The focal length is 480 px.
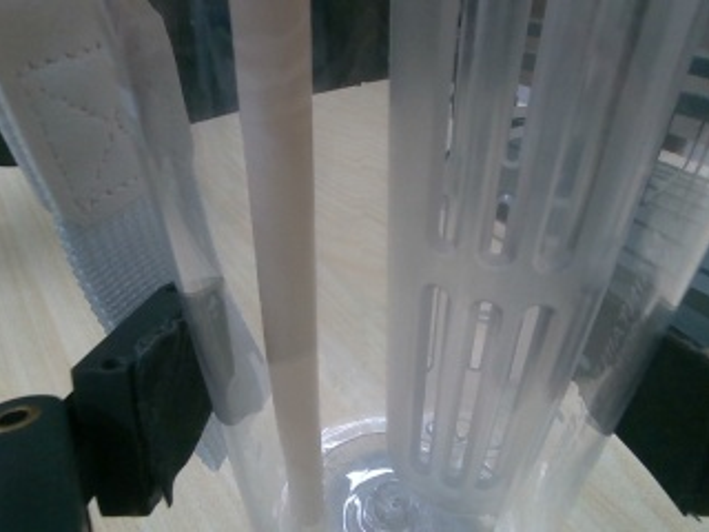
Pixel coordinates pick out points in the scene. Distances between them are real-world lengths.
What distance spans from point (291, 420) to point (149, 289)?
3.6 cm

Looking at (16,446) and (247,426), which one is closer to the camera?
(16,446)

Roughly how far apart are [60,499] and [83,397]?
19 mm

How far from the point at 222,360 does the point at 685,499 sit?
0.075 m

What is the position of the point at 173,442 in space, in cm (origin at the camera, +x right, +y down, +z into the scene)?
(-2.7, 2.7, 7.3)

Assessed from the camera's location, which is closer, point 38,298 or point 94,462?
point 94,462

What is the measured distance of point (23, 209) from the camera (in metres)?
0.314

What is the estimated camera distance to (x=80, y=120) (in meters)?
0.076

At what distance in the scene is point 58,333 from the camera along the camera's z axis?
0.736 ft

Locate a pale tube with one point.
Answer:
(278,222)

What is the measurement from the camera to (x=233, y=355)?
0.268 ft

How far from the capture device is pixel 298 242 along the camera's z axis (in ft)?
0.212

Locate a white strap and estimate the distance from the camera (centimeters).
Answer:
(65,142), 7.5 centimeters

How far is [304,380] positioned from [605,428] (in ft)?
0.181

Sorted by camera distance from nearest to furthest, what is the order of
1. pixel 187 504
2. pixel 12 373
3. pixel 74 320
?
pixel 187 504 < pixel 12 373 < pixel 74 320

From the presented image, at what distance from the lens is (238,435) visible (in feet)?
0.295

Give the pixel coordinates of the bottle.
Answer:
(466,222)

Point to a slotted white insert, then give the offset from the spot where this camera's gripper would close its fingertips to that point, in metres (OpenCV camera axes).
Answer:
[488,275], offset (0.008, -0.005, -0.047)

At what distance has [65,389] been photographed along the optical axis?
199 mm

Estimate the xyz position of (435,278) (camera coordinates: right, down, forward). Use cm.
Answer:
(1.1, 0.2, 6.6)

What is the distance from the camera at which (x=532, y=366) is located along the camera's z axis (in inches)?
2.89
